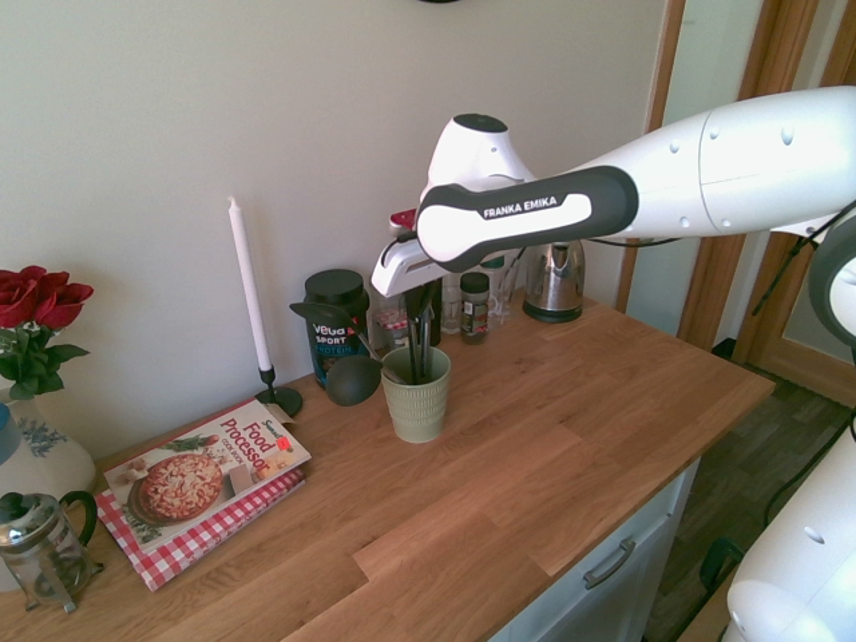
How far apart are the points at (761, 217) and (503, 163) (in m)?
0.29
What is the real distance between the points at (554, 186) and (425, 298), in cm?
39.1
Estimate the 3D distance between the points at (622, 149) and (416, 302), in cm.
43.0
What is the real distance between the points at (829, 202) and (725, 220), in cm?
7.0
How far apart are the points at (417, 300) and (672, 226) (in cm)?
43.8
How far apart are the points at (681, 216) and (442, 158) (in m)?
0.31
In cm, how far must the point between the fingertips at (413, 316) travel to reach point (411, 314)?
1.4
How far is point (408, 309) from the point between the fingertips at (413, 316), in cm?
2.0
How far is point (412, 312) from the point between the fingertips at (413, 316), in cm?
2.3
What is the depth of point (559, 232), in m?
0.50
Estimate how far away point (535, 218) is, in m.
0.51
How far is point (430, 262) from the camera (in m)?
0.78
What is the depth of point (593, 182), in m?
0.47
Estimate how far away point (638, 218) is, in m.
0.47
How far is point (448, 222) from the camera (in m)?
0.57
